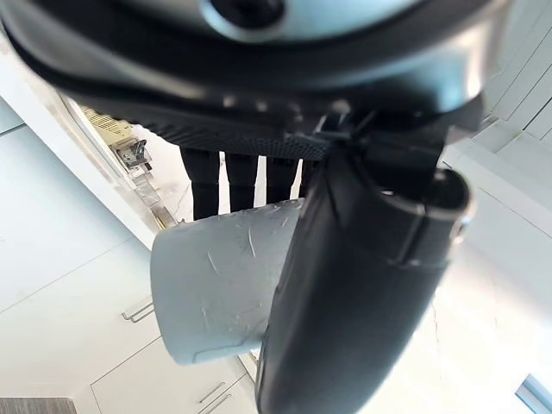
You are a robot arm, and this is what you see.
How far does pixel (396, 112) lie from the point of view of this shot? 0.051 m.
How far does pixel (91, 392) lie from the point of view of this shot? 1.223 m.
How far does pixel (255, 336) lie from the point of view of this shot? 0.087 m.
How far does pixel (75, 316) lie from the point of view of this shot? 0.858 m.
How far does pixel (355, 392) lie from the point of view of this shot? 0.064 m.
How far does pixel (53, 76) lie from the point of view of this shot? 0.050 m.
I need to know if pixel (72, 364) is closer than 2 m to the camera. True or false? True.
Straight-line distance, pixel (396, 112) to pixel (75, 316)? 1.134 m.
